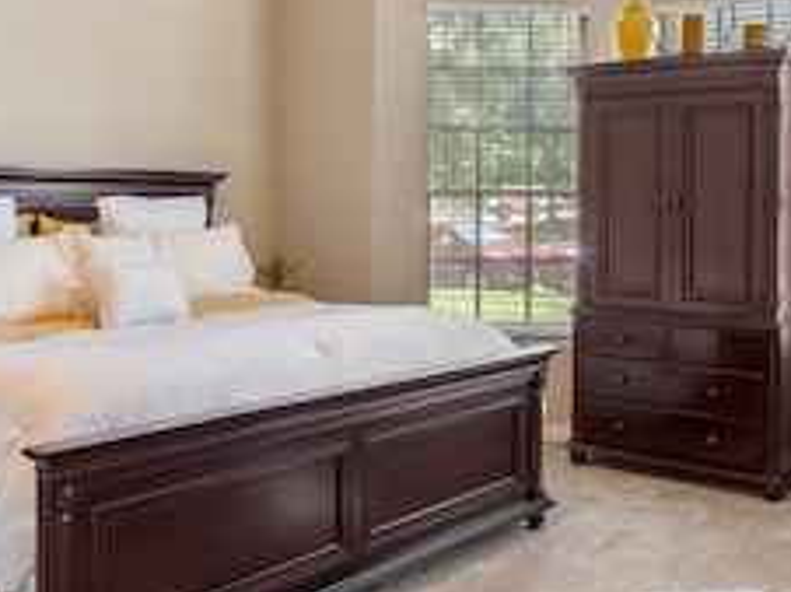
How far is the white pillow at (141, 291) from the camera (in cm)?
397.1
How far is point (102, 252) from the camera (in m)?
4.195
